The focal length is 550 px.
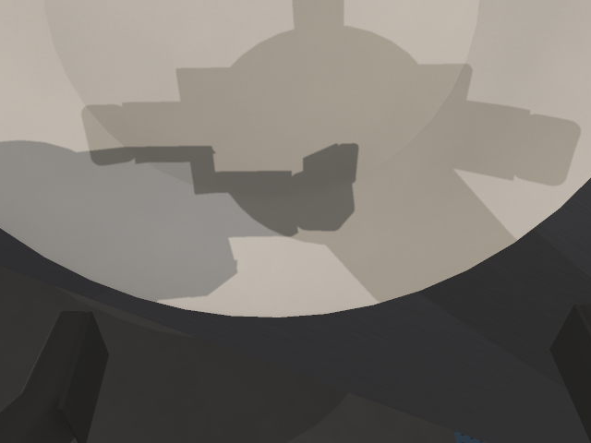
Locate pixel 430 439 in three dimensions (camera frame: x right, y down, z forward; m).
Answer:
(0.209, 0.339, 0.861)

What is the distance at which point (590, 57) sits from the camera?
0.526ft

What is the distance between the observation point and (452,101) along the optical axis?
18.3 centimetres

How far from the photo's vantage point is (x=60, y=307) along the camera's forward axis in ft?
2.09

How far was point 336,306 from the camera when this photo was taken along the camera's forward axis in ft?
0.73

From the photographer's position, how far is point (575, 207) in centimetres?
22.2

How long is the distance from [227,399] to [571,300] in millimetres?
517

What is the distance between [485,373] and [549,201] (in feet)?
0.48

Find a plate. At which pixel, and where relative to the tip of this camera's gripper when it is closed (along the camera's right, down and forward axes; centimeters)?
(267,133), offset (-1.7, -5.4, 7.2)

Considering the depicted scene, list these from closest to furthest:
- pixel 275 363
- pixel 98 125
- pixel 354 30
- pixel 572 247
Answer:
pixel 354 30 → pixel 98 125 → pixel 572 247 → pixel 275 363

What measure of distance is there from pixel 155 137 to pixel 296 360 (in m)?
0.15

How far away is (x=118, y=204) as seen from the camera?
202mm

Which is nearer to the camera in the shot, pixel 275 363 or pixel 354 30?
pixel 354 30

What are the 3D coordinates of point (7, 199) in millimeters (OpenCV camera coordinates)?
(-100, -8, 187)

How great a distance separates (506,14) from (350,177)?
0.07 m

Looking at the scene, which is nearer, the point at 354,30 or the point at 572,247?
the point at 354,30

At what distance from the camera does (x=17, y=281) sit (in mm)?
627

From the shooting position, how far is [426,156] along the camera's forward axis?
0.641 ft
